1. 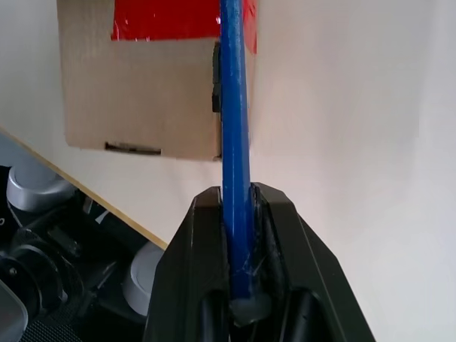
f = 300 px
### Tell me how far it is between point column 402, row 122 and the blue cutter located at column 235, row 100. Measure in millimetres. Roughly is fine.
131mm

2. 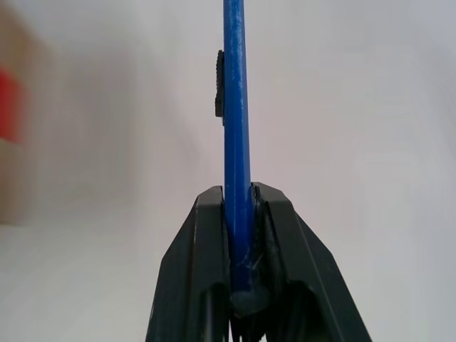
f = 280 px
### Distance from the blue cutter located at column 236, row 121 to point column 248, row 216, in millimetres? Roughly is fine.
29mm

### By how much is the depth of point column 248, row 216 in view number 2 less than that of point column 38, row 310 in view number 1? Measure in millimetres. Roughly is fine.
238mm

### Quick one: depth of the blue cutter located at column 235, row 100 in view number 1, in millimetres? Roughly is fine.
80mm

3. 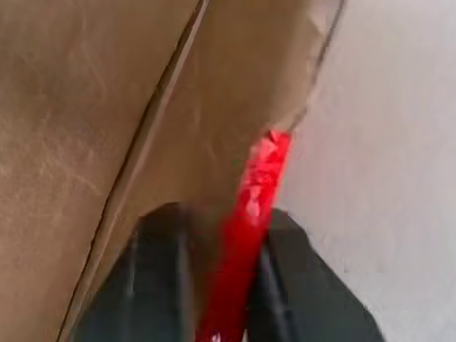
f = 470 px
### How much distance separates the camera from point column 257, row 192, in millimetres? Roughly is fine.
71mm

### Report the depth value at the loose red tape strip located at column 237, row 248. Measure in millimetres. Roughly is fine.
72mm

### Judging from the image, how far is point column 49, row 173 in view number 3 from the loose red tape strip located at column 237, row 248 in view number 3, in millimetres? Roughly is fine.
51mm

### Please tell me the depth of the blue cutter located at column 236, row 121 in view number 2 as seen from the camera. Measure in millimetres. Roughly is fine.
85mm

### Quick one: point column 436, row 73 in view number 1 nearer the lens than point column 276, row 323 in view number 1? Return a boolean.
false

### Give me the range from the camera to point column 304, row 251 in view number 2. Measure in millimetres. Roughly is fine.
62mm

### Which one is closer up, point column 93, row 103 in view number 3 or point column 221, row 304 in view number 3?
point column 221, row 304 in view number 3

